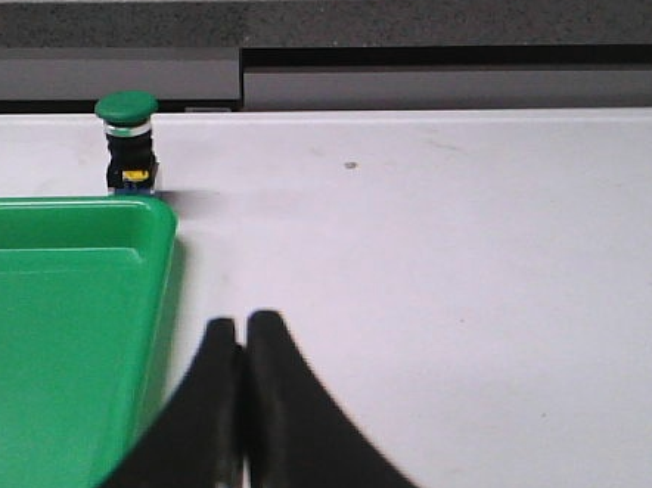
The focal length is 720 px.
side-to-side offset of the round green cap at pixel x=130, y=106 from fingertips

The horizontal offset in the image from the tool tip to the round green cap at pixel x=130, y=106 is 7.1 cm left.

